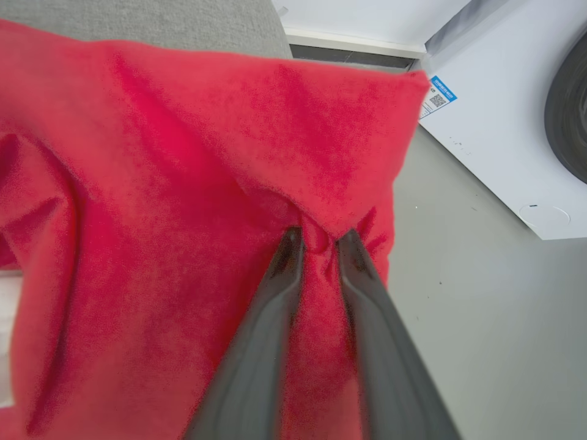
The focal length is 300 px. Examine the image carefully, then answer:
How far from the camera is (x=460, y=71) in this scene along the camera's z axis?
1.601 feet

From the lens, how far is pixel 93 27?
0.15 m

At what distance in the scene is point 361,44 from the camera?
1.930 ft

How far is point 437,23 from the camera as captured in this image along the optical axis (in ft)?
1.86

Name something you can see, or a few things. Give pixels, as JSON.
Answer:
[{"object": "red shirt", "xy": [159, 183]}]

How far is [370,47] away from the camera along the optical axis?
60.2 cm

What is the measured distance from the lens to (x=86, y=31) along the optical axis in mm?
153

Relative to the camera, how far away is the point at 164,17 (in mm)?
174

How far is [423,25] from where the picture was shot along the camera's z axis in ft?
1.91
